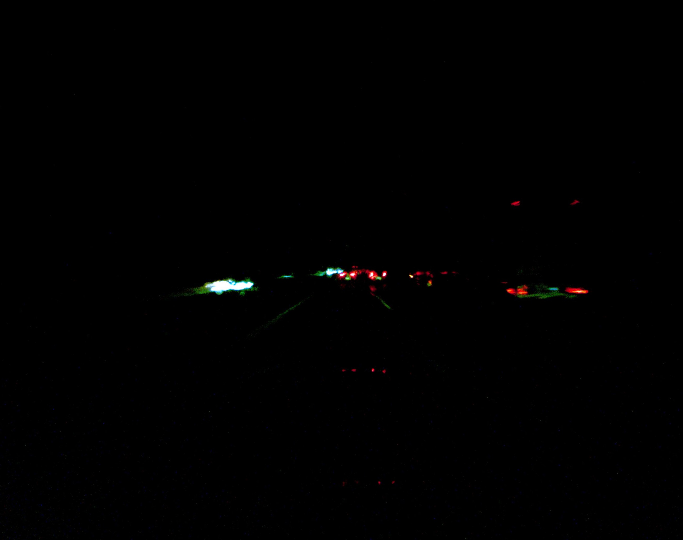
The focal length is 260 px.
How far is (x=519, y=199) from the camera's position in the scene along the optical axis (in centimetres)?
925

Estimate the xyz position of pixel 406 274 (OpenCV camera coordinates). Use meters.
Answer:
(12.77, 1.33, 54.45)

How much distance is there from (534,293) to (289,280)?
1395 centimetres

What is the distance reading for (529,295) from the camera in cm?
874

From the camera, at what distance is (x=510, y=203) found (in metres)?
9.74

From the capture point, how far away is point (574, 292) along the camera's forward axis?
344 inches

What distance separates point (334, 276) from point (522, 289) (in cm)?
2170

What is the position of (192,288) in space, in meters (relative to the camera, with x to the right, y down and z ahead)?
(-5.26, 0.67, 8.75)

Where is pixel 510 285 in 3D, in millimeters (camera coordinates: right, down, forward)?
(6159, 620, 9575)

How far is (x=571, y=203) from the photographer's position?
876 centimetres

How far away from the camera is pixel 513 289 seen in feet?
31.2

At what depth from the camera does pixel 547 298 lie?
8670mm

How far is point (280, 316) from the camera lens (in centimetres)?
869

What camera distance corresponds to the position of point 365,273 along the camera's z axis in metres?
54.3
